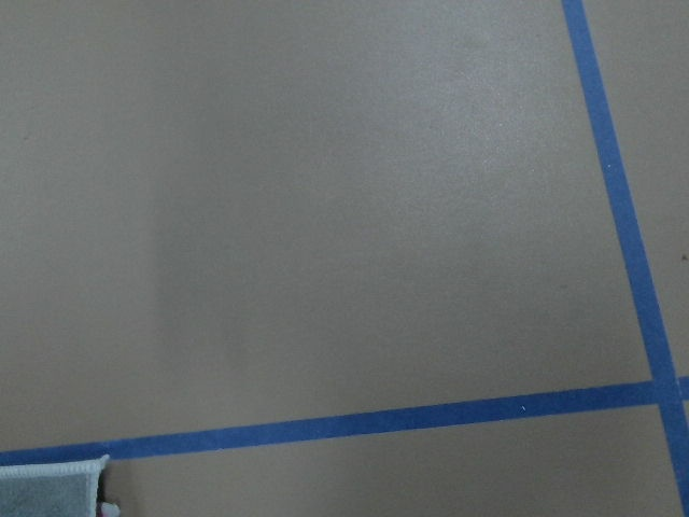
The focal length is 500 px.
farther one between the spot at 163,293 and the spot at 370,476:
spot at 163,293
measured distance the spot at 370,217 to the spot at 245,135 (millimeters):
88
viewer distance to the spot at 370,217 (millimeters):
261
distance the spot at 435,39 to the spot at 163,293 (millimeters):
205
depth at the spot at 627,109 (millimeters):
249
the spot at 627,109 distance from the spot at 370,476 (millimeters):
221
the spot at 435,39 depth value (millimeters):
275
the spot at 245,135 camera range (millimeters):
282
